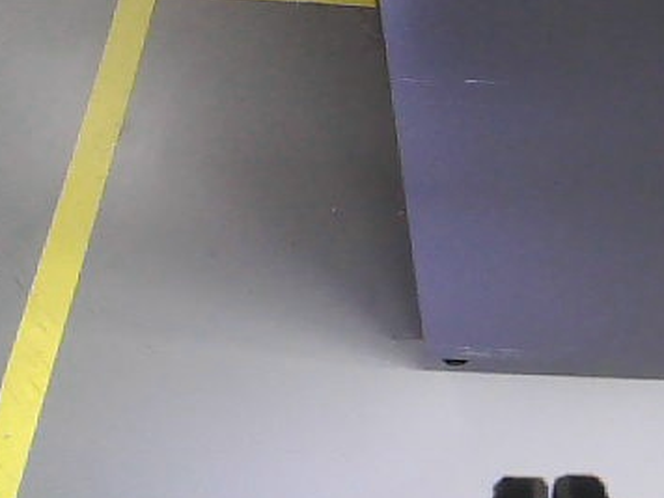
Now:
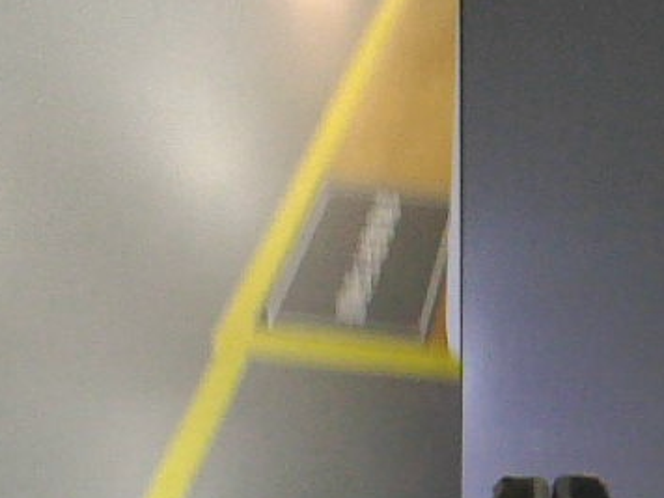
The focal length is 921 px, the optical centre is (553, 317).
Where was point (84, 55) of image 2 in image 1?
out of view
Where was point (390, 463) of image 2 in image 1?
[331, 98]
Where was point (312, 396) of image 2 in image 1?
[236, 25]
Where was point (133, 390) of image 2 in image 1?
[36, 23]
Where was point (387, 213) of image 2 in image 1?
out of view
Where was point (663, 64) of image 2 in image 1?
out of view
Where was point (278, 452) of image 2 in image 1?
[209, 88]
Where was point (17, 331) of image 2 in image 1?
out of view
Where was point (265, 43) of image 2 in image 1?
out of view
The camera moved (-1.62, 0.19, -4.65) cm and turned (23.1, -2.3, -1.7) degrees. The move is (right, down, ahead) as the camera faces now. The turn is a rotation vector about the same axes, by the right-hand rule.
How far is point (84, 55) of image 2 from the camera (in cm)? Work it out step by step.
In image 1: out of view, so can't triangulate
Depth ≈ 215.0 cm
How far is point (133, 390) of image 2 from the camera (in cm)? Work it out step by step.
In image 1: (36, 23)
Lens distortion: small
Without the rotation = (36, 23) rotated by (-23.1, 2.3, 1.7) degrees = (109, 392)
Shift in x = 109 - 133 = -24 px
Pixels from centre = 109 - 553 = -444 px
Depth = (focal length × move right - pixels from centre × move ahead) / shift = (921 × (-1.62) - (-444) × (-4.65)) / (-24) = (-1492.02 - 2064.6) / (-24) = -3556.62 / (-24) = 148.2 cm
